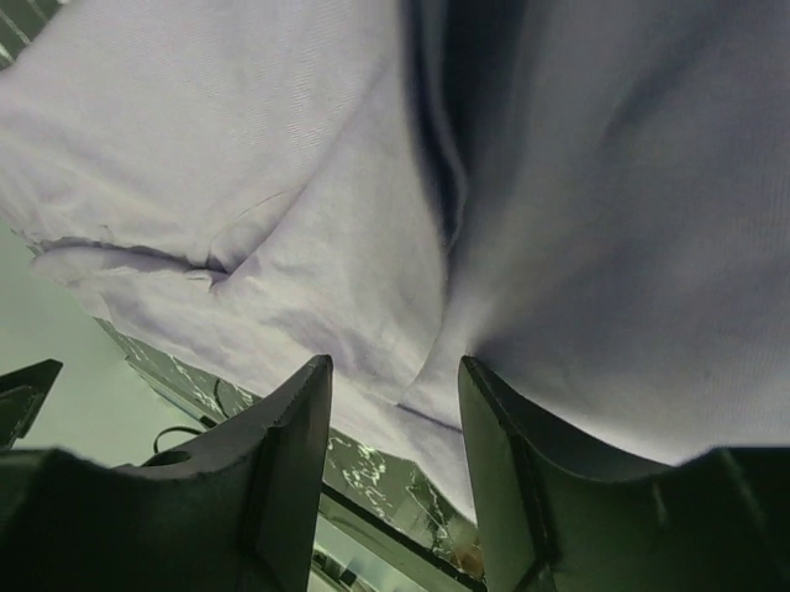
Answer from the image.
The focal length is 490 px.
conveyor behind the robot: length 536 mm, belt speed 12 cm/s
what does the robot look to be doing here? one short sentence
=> It seems to be handling or folding a piece of fabric on a table.
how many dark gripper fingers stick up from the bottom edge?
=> two fingers
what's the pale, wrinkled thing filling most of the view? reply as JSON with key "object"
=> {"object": "cloth"}
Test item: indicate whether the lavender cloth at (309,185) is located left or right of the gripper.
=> left
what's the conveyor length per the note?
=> 536 mm
